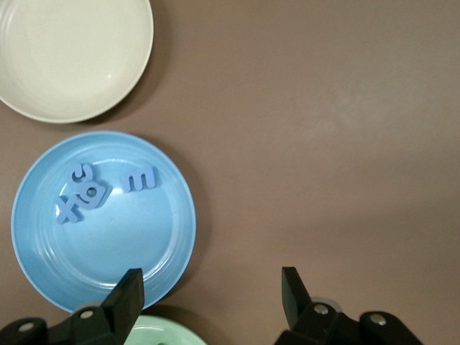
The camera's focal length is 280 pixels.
Input: How far left or right of the fingertips is the blue letters at column 85, row 194? I need it in millimetres. No need to be exact.
Output: Left: 150 mm
Input: How far left or right of the fingertips is the blue plate at column 114, row 248? I need it in millimetres. No need to be exact.
Output: Left: 120 mm
Input: What's the camera's distance to the blue letters at column 85, row 194? I need it in millimetres. No need to be exact.
Output: 308 mm
Input: Up or down, going by the wrist camera, to point the end effector at the blue letters at column 85, row 194?
Output: Up
Input: How far ahead, along the approach direction, is the blue plate at column 114, row 248 from the gripper fingers? I need it in millimetres. No need to be exact.
Output: 147 mm
